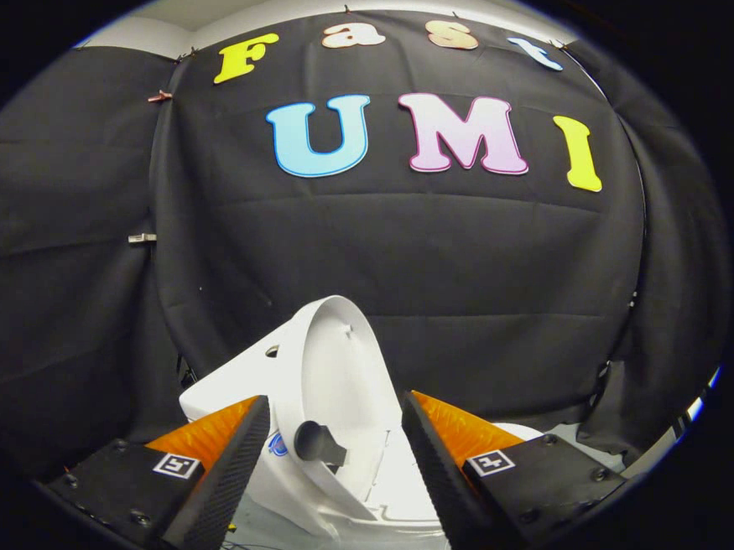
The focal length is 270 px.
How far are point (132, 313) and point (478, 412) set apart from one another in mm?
1384

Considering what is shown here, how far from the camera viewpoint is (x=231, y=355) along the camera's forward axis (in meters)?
0.950

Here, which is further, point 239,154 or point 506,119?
point 239,154

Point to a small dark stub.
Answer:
[316,442]

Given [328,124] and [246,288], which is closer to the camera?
[328,124]

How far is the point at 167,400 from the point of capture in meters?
0.750

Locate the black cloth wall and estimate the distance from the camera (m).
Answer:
(382, 246), 0.776 m

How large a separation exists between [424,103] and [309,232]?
23.56 inches

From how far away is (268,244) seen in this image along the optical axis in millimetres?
810

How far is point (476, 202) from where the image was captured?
713 millimetres

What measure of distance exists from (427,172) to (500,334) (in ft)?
2.042

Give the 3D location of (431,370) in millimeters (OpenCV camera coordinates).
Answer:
(228, 369, 855)

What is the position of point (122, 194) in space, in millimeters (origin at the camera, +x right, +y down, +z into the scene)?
(-824, -334, 590)

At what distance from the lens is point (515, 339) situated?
0.798m

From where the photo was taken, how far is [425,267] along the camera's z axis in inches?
30.56

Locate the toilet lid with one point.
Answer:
(335,372)

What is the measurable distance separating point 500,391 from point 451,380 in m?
0.231

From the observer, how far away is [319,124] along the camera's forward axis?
699 mm

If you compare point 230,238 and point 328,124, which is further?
point 230,238

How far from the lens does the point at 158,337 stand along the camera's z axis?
76.9 cm
